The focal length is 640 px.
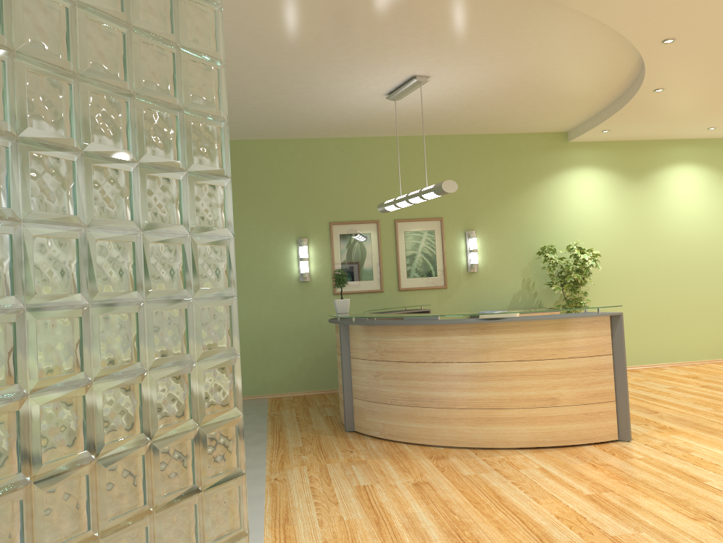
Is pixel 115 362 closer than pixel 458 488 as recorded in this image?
Yes

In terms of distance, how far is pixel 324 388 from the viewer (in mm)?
8765

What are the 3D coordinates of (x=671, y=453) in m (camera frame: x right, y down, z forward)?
(2.39, 1.40, 4.98)

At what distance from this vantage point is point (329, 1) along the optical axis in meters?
4.68

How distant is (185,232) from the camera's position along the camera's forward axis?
2.00m

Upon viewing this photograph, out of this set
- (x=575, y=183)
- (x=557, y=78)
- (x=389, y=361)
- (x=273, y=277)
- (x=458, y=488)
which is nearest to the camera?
(x=458, y=488)

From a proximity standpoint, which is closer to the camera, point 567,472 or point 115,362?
point 115,362

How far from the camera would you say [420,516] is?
3.92 m

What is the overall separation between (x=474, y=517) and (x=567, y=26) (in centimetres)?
400

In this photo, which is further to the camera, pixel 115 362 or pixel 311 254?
pixel 311 254

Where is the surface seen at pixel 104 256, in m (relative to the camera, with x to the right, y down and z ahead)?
(-0.69, -0.04, 1.73)

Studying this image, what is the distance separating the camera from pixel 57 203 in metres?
1.60

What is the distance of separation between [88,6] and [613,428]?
5.06 meters

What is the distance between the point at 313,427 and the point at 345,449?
1.07 m

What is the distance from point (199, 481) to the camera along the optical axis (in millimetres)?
1994

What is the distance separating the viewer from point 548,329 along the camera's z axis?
17.5 ft

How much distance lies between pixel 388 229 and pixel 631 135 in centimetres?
372

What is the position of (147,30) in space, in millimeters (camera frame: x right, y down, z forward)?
(-640, -721, 1920)

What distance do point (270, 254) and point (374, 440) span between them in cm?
357

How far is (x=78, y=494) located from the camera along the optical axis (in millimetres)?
1606

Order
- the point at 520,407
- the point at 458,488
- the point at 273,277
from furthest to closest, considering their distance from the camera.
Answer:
the point at 273,277 → the point at 520,407 → the point at 458,488

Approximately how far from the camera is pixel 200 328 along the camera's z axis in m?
2.03

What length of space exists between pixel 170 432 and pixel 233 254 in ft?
2.03
